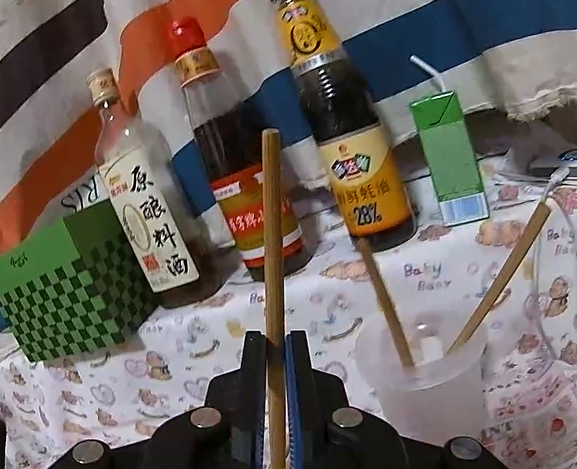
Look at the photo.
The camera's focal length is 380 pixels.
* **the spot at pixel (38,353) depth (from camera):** 36.4 centimetres
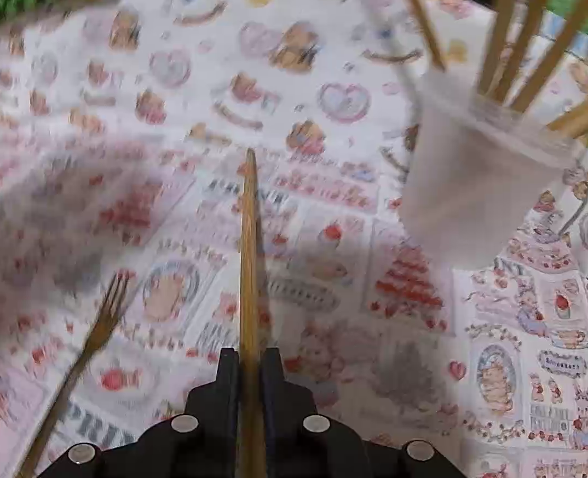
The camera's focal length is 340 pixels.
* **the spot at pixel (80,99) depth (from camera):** 24.5 centimetres
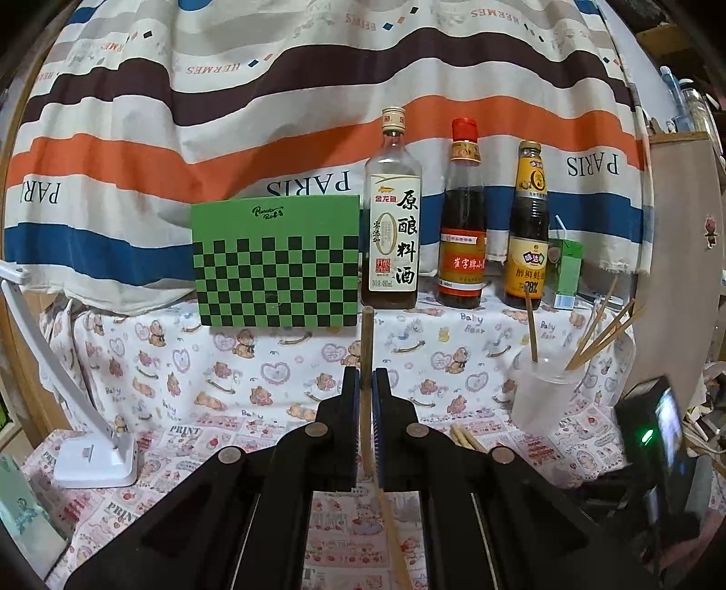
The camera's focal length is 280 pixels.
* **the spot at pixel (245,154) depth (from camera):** 28.7 centimetres
